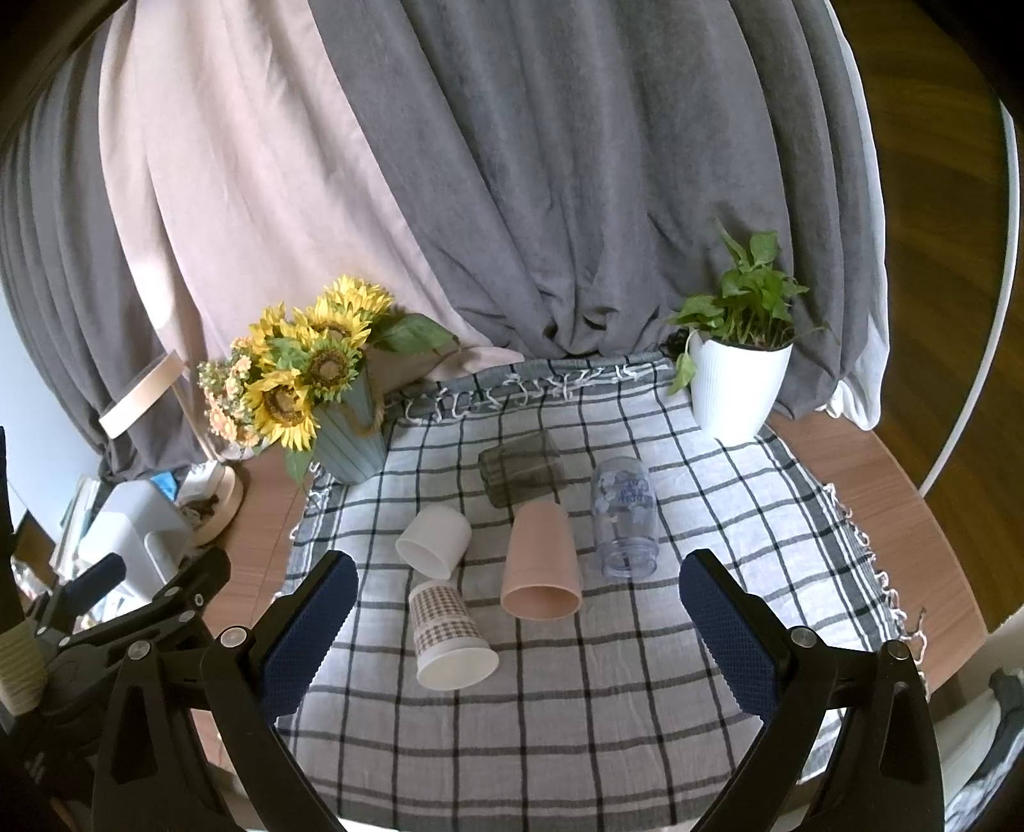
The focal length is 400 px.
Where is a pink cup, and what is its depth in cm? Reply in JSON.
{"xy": [541, 570], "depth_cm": 33.5}
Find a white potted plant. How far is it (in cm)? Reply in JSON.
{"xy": [740, 384], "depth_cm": 42.2}
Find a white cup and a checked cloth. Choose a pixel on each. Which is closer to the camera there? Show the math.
White cup: at (436, 541), depth ≈ 38.8 cm
Checked cloth: at (576, 717), depth ≈ 28.2 cm
Comparison: 28.2 < 38.8
Closer to the camera: checked cloth
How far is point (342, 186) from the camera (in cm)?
41.6
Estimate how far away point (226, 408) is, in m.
0.368
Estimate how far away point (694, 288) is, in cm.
55.6
